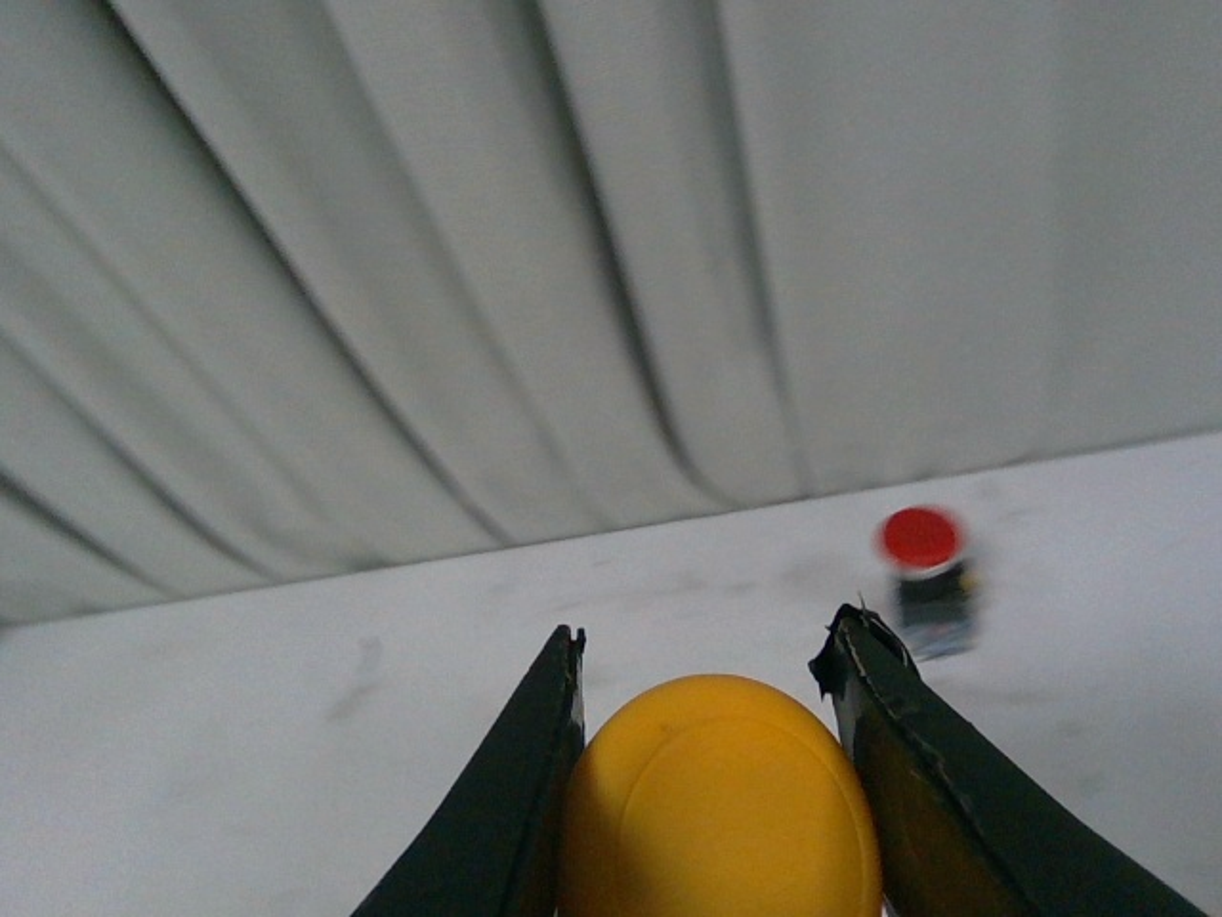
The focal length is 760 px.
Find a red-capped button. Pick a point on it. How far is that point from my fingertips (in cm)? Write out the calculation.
Where the fingertips would meet: pixel (671, 638), depth ≈ 10.0 cm
Red-capped button: pixel (923, 535), depth ≈ 35.1 cm
Forward = object depth - fingertip depth = 35.1 - 10.0 = 25.1 cm
Right of the fingertips ≈ 13.6 cm
Down from the fingertips ≈ 0.9 cm
Total distance = √(forward² + right² + down²) = √(25.1² + 13.6² + 0.9²) = 28.6 cm
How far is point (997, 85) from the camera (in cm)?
29.7
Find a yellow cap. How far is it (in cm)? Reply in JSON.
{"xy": [715, 803], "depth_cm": 7.9}
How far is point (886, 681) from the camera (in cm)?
8.1
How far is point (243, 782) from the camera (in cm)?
52.2
